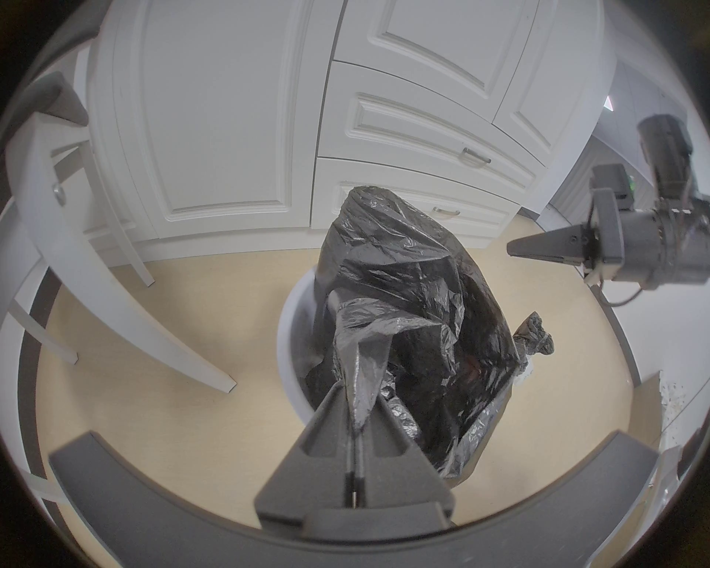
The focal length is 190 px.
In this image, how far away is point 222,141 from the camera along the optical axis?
0.253m

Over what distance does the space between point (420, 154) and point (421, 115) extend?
0.088m

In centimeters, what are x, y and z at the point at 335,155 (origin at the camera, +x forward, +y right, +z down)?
(34.1, -3.8, -26.0)

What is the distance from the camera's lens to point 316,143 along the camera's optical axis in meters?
0.313

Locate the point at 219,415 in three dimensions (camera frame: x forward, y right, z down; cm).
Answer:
(25.6, -24.2, 23.5)

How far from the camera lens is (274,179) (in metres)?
0.349

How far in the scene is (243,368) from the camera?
32.1 centimetres

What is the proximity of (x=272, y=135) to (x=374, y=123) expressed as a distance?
0.635 ft

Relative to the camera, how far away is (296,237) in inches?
19.64

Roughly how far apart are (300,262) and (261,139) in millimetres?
309

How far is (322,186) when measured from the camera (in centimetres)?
39.0

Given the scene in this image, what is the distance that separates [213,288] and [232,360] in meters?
0.191

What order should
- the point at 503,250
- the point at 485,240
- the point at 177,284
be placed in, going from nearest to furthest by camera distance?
the point at 177,284 < the point at 485,240 < the point at 503,250

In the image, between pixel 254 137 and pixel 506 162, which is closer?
pixel 254 137

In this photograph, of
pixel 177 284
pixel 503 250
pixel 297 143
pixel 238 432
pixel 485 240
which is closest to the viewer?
pixel 238 432

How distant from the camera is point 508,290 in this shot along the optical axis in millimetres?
644

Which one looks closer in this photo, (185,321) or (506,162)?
(185,321)

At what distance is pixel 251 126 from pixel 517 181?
777 mm

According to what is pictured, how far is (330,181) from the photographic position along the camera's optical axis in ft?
1.267

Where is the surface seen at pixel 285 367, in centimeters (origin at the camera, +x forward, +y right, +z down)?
(13.0, -5.1, 6.1)

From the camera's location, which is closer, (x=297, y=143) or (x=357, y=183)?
(x=297, y=143)

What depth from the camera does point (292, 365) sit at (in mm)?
134

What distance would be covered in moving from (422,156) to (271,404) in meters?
0.604
